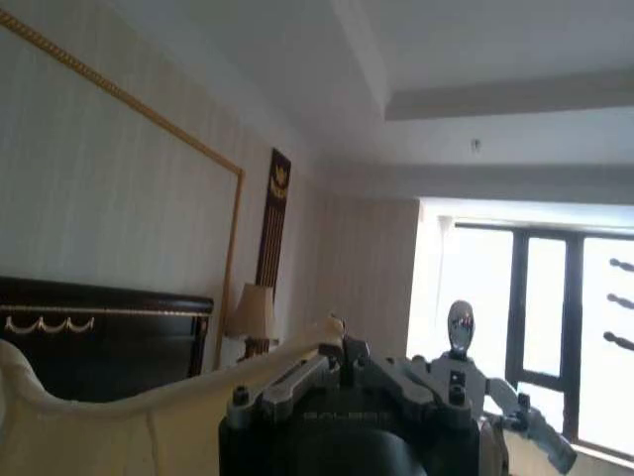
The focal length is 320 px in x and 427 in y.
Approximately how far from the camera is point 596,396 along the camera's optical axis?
3.652 m

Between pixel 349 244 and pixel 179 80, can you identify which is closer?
pixel 179 80

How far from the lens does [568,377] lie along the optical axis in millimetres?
3788

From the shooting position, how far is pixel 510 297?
4133 mm

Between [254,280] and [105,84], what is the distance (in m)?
1.588

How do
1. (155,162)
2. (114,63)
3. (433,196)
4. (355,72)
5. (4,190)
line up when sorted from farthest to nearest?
(433,196) > (355,72) > (155,162) > (114,63) > (4,190)

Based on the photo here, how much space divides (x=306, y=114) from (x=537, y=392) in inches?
143.42

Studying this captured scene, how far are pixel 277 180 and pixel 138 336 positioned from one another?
1.636m

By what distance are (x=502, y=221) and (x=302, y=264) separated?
2.765 metres

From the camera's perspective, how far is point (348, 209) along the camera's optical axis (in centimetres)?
399.0

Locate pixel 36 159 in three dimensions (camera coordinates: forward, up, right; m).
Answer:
(1.423, 0.284, -1.267)

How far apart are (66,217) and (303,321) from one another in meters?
2.510

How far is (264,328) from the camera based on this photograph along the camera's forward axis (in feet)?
7.956

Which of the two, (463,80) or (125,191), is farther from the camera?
(463,80)

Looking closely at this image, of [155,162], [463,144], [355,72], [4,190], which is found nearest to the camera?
[4,190]

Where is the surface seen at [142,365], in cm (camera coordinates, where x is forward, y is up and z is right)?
(189.6, -53.8, -105.8)

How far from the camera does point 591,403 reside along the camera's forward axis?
3659mm

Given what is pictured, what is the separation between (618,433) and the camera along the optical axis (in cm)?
351.6

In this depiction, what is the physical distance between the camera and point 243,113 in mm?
2644

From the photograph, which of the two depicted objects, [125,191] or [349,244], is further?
[349,244]

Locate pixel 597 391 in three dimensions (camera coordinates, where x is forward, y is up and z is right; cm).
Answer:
(365.4, -125.8, 316.6)

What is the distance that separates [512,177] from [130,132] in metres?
3.250

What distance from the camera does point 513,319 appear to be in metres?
4.078
